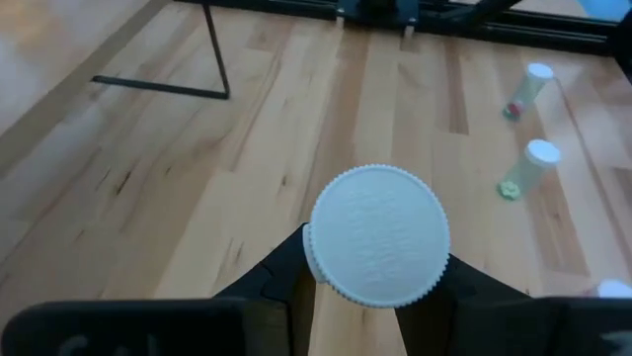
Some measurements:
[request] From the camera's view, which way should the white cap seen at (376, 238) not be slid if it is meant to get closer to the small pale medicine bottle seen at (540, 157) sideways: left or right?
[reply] left
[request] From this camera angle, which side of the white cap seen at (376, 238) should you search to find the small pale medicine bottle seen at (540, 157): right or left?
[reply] right
